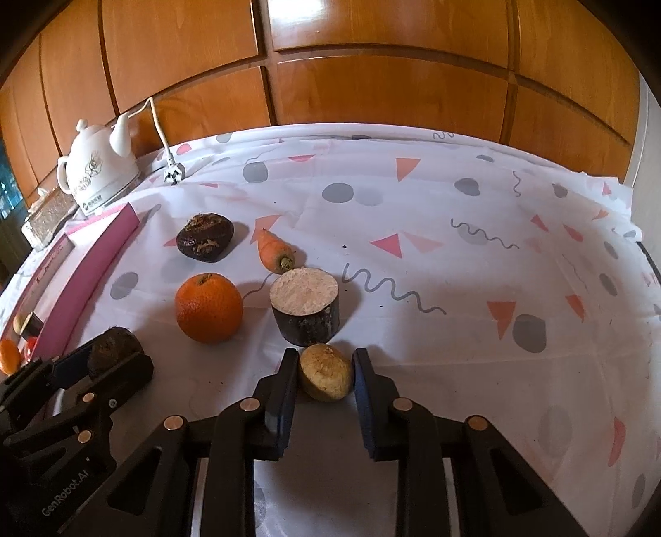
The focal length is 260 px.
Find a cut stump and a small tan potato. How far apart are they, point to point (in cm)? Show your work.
Cut stump: at (305, 304), depth ≈ 11.9 cm
Small tan potato: at (326, 373), depth ≈ 10.1 cm
Offset in the image plane ≈ 2.9 cm
Depth offset = 11.9 - 10.1 = 1.8 cm
Total distance = sqrt(offset in the image plane^2 + depth offset^2) = sqrt(2.9^2 + 1.8^2) = 3.4 cm
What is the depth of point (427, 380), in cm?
11.3
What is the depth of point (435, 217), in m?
0.204
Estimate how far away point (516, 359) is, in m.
0.112
